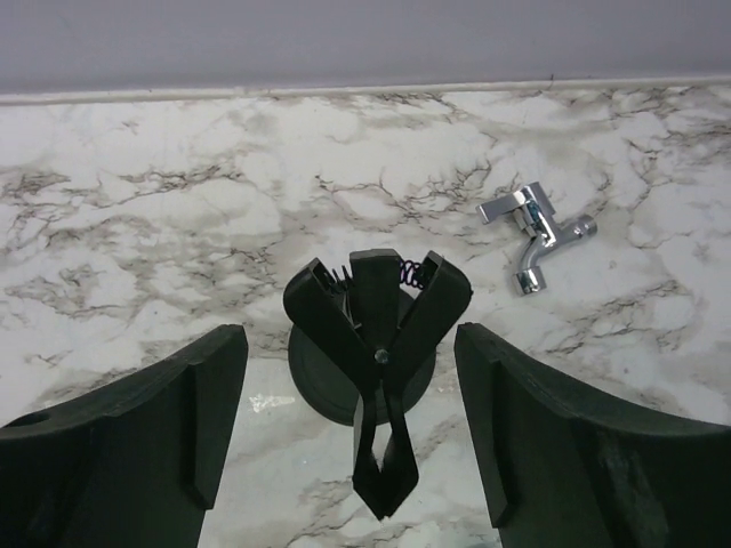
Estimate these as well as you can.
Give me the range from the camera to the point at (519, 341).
About 0.345 metres
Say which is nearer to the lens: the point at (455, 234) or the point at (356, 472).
The point at (356, 472)
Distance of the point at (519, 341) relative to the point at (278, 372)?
About 0.185 metres
